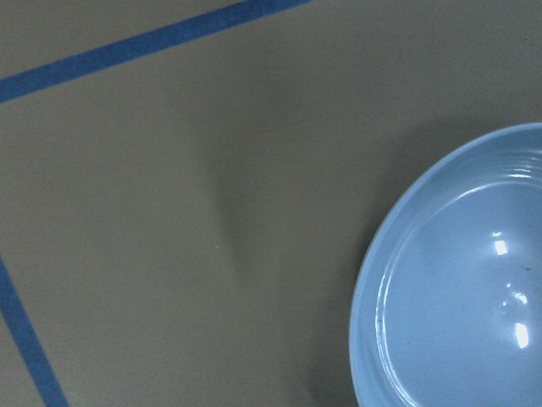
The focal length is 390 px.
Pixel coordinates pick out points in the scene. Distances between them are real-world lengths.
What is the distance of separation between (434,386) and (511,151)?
0.126m

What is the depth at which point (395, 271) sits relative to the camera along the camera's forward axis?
0.653ft

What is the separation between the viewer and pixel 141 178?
0.188m

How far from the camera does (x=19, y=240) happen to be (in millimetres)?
182

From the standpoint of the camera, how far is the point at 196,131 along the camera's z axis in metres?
0.189

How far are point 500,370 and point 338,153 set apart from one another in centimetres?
14.7

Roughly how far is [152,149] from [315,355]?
0.441ft

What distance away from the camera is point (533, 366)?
0.702 ft

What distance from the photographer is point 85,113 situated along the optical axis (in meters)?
0.181

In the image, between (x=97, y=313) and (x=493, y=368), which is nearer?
(x=97, y=313)

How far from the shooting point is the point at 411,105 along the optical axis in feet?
0.671

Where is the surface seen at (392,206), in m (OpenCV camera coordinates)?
(0.064, 0.000, 0.208)

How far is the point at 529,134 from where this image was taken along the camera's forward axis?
0.187 metres

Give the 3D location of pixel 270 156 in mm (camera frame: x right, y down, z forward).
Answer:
(0, -25, 195)

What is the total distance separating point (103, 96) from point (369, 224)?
0.144m

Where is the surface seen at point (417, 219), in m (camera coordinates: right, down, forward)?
(0.073, 0.007, 0.197)

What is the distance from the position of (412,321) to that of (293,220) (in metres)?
0.081

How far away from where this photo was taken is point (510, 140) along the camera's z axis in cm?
18.8

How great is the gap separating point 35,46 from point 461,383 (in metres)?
0.267

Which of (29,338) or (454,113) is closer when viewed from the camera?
(29,338)
